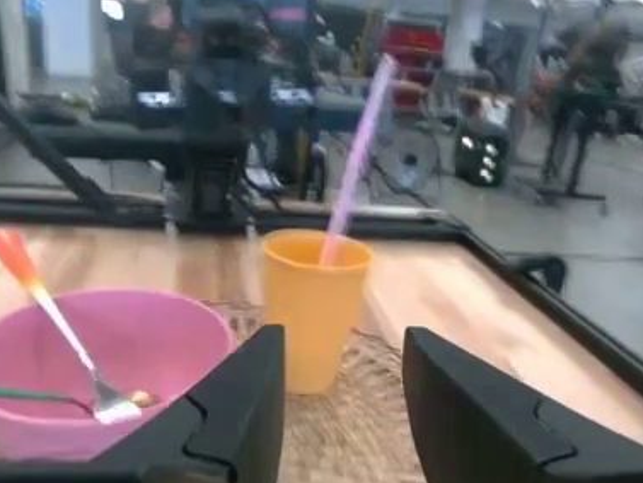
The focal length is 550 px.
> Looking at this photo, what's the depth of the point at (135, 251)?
0.658 metres
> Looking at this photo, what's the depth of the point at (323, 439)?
0.359 metres
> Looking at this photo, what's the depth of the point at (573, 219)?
4.440 metres
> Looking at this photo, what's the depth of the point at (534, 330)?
0.575 metres
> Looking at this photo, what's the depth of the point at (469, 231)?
0.828 metres
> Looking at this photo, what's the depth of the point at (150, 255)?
0.652 metres
